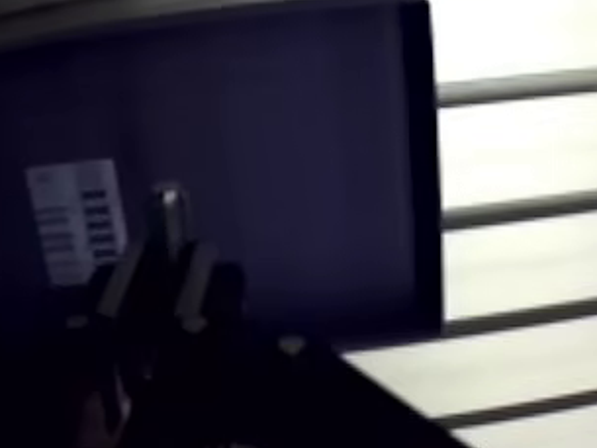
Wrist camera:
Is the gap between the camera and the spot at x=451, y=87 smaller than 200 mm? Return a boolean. False
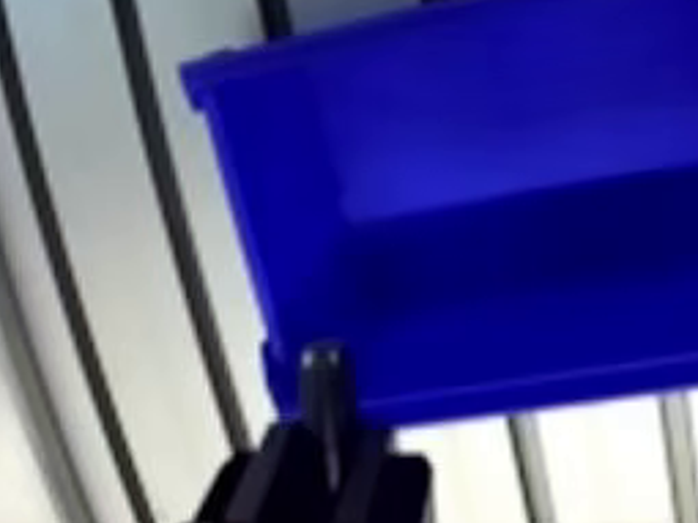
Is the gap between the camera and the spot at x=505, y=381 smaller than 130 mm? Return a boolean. False
